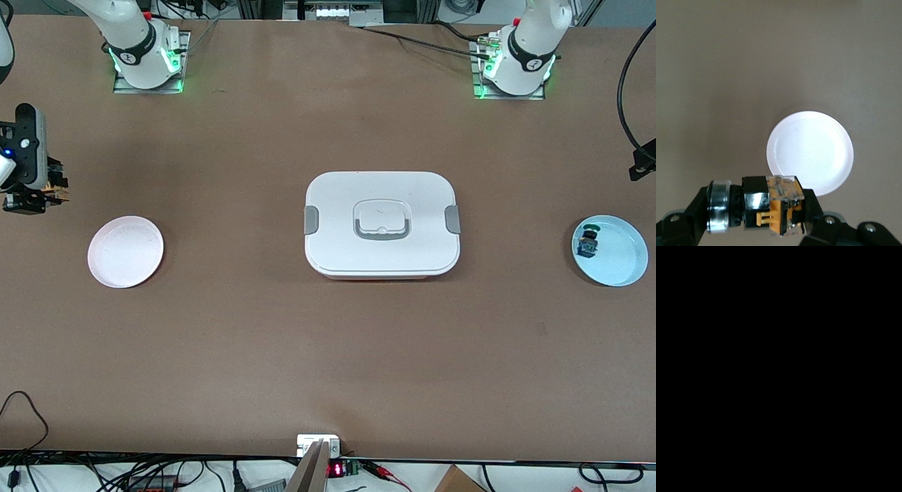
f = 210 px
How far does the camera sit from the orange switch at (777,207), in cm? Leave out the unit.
13.2

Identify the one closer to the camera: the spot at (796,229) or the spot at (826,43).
spot at (796,229)

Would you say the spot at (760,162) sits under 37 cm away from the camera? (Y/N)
N.

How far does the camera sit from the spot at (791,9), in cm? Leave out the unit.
46.8

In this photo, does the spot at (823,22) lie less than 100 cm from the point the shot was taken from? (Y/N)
Y.

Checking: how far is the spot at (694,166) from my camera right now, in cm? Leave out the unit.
51.5

